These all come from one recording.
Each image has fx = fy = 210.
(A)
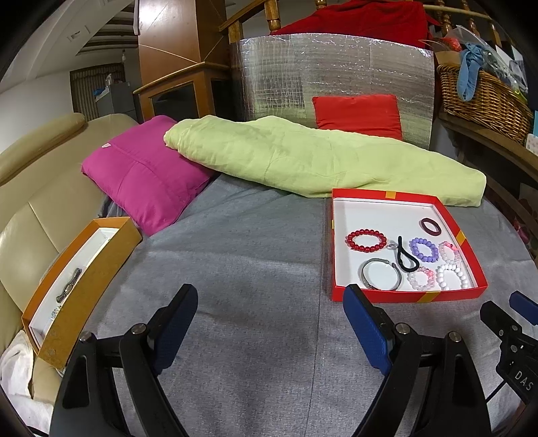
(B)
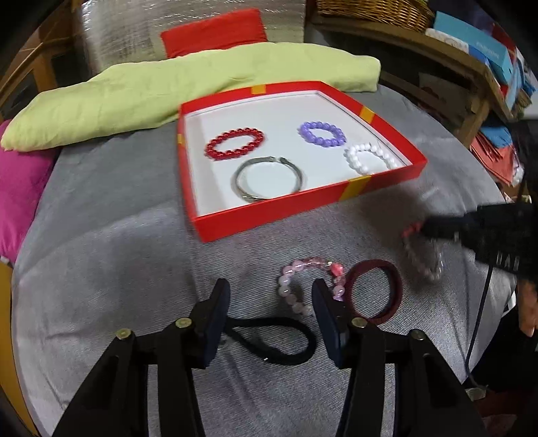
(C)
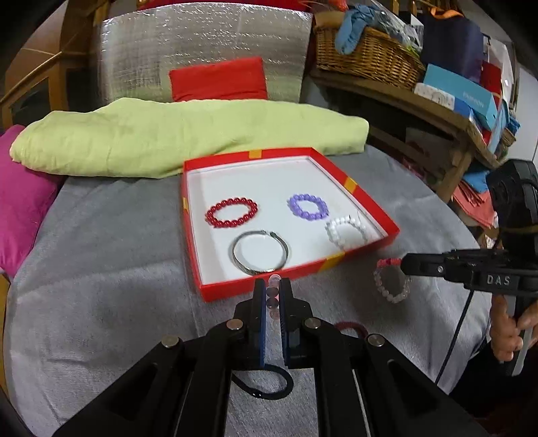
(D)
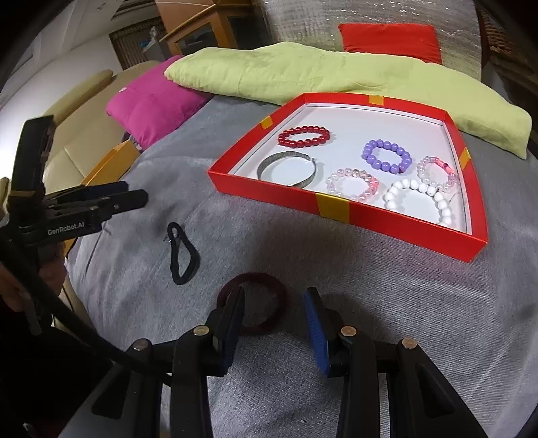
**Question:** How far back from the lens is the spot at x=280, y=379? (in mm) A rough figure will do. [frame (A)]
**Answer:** 177 millimetres

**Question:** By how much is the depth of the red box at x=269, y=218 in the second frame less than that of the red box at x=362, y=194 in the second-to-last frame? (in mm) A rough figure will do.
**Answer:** 145 millimetres

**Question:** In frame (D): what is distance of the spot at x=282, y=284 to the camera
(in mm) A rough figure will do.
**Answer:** 144 millimetres

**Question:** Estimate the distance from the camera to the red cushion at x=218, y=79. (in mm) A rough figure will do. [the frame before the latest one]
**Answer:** 672 millimetres

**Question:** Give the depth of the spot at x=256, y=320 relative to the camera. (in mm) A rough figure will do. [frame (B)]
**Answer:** 128 millimetres

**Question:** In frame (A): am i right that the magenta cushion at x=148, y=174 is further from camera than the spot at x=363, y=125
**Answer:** no

